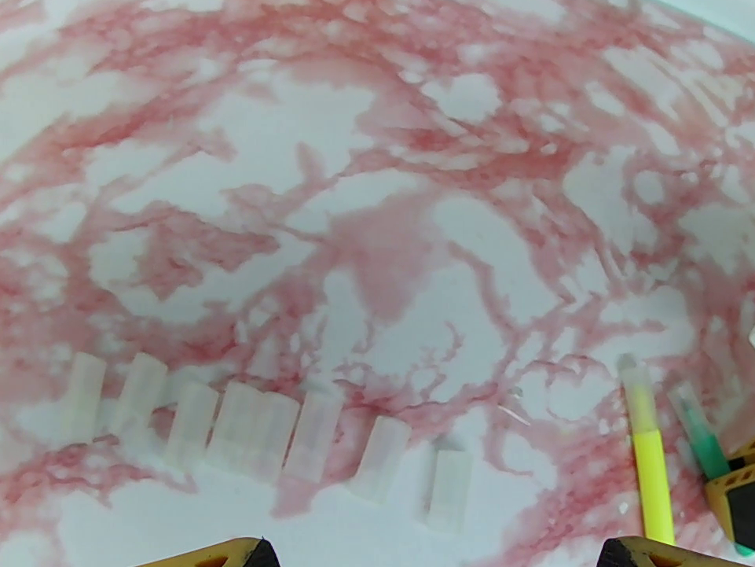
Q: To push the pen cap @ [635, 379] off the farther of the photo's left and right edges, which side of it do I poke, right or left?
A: right
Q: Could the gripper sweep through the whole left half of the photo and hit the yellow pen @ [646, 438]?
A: no
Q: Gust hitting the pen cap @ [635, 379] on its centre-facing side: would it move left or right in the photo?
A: right
